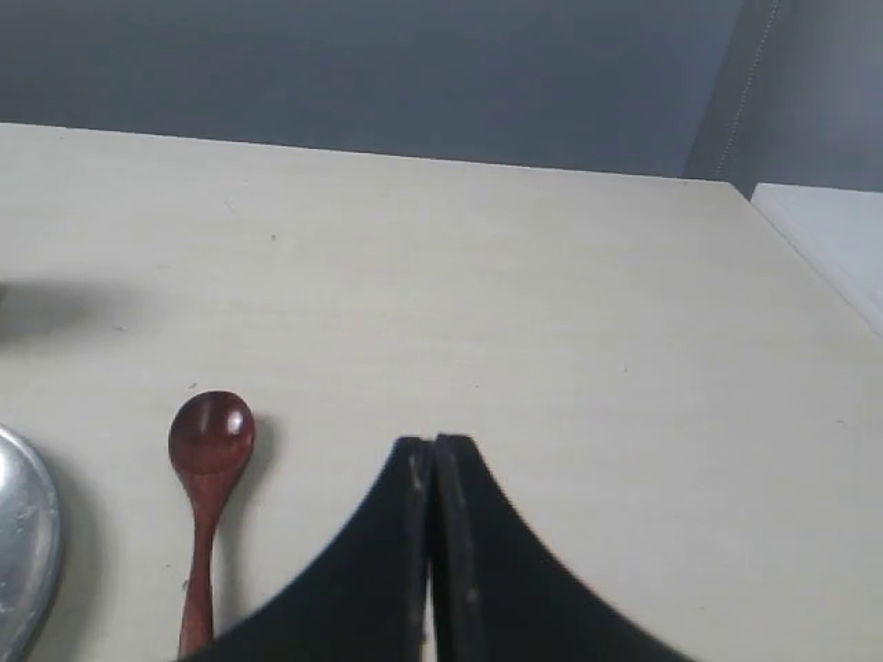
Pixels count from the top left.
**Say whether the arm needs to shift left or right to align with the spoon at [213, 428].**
The spoon at [213, 428]? left.

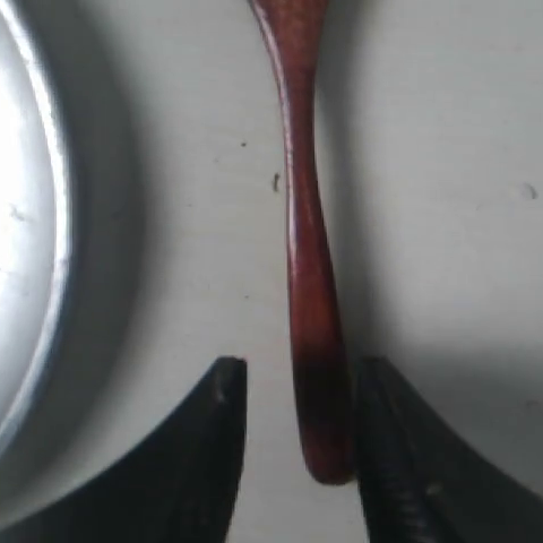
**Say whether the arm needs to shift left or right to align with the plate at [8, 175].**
The plate at [8, 175]? left.

